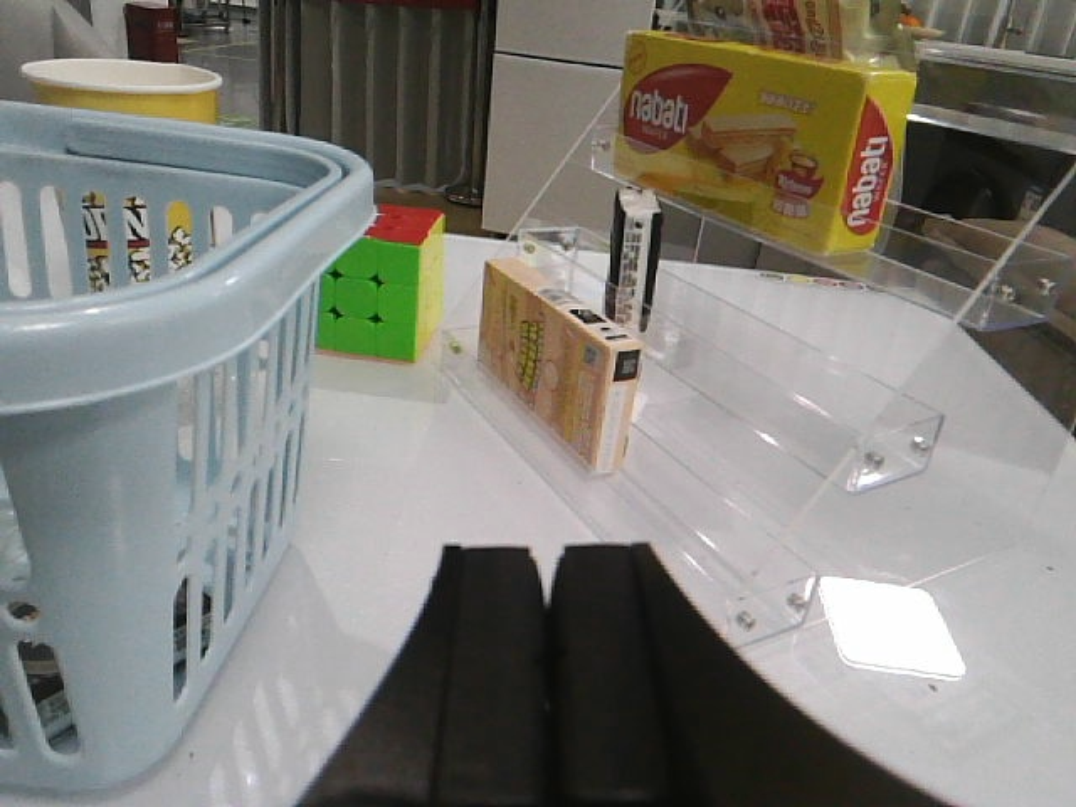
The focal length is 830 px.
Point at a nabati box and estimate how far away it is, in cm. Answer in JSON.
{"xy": [757, 126], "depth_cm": 45.4}
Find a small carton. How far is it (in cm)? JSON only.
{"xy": [555, 357], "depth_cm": 49.6}
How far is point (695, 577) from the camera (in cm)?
41.8
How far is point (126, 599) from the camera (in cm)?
23.2
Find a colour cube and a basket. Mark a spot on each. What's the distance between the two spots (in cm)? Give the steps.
Colour cube: pixel (384, 278), depth: about 57.1 cm
Basket: pixel (170, 337), depth: about 19.0 cm
Difference across the image: about 6.5 cm
Depth difference = 57.1 - 19.0 = 38.1 cm
Straight-line distance = sqrt(difference across the image^2 + depth difference^2) = sqrt(6.5^2 + 38.1^2) = 38.7 cm
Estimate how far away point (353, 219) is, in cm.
30.5
